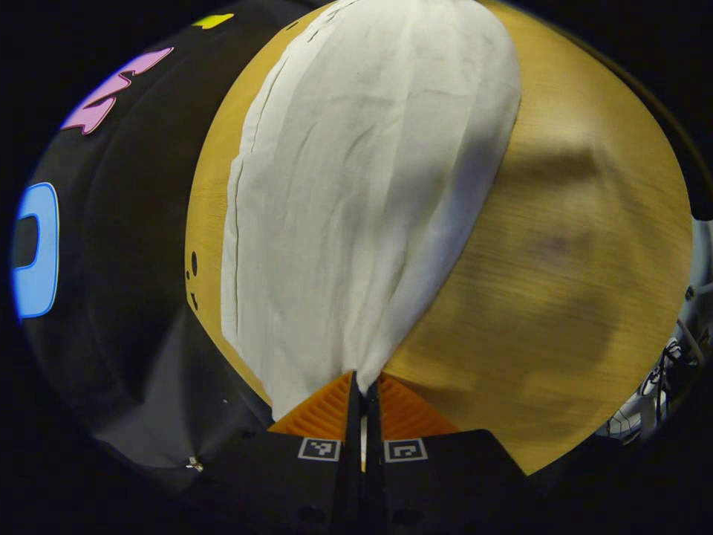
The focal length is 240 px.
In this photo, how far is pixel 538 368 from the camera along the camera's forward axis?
2.79 inches

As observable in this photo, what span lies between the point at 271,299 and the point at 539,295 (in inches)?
7.57

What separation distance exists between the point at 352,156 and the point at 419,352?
129 millimetres

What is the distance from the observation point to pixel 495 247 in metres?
0.08

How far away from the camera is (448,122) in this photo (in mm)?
85

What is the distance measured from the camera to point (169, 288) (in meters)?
0.50

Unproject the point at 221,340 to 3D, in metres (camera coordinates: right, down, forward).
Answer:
(-0.223, 0.134, 0.329)

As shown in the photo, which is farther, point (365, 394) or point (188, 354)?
point (188, 354)

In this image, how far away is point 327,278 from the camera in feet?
0.49

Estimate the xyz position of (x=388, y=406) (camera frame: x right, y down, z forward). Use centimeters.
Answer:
(1.4, 7.6, 9.5)

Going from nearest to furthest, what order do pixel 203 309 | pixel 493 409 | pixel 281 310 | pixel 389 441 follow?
pixel 389 441, pixel 493 409, pixel 281 310, pixel 203 309

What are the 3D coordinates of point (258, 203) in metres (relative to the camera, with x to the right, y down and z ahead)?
(-0.093, -0.069, 0.204)

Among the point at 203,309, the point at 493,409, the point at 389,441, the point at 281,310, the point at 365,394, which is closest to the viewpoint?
the point at 389,441

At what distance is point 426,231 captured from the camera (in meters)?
0.10

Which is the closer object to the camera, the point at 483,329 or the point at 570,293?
the point at 570,293

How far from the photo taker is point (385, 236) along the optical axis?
11.5 centimetres

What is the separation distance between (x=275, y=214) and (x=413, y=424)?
0.18m

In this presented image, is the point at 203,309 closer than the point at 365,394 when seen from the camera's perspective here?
No

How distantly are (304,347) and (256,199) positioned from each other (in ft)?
0.52

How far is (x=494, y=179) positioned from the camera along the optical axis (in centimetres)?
8.0

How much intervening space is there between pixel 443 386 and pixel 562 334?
2.66 inches

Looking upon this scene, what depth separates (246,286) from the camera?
230 millimetres

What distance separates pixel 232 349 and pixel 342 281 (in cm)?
26.1
